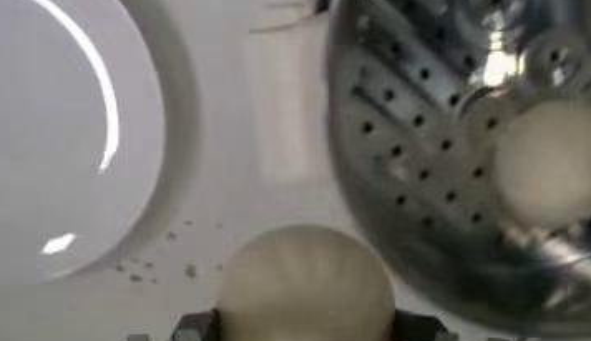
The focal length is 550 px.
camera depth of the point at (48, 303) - 537 millimetres
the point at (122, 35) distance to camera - 438 millimetres
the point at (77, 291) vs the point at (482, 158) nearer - The point at (482, 158)
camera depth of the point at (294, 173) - 303 millimetres
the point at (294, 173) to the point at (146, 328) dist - 332 millimetres
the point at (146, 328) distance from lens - 552 millimetres
